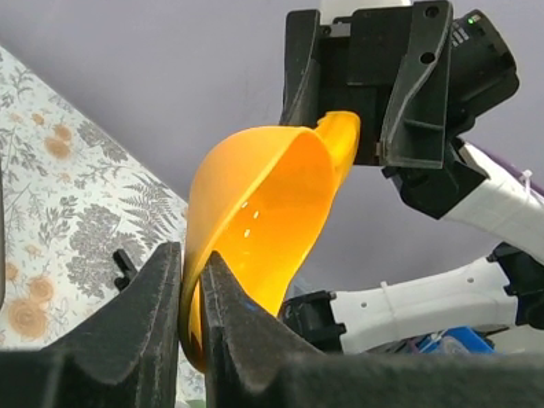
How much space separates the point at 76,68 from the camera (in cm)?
82.2

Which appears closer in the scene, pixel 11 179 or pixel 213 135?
pixel 11 179

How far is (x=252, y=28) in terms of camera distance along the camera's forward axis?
77.2 cm

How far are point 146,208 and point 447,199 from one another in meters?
0.44

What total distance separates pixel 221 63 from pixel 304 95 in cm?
50.8

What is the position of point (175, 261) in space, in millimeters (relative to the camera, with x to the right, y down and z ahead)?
(-24, 14, 131)

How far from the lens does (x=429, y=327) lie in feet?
2.08

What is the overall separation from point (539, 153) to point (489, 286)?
0.29m

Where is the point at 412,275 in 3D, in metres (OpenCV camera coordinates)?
(0.236, 0.121, 0.960)

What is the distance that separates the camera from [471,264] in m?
0.64

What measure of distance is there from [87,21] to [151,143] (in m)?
0.22

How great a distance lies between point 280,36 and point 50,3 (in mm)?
356

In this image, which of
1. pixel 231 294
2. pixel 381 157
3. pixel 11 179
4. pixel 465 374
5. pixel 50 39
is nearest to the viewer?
pixel 465 374

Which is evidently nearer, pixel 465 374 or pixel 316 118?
pixel 465 374

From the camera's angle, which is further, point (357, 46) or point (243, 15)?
point (243, 15)

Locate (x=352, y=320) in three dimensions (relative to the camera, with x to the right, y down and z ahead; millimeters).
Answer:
(89, 132, 633)

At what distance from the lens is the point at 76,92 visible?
84.2cm

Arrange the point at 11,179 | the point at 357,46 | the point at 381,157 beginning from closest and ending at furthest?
the point at 381,157
the point at 357,46
the point at 11,179

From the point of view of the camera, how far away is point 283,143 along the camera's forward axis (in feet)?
0.57

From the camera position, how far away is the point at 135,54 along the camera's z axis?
804 millimetres

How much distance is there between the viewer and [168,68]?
81.1cm

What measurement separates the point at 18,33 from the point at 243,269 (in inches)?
30.67

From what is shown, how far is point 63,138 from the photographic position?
0.74 m
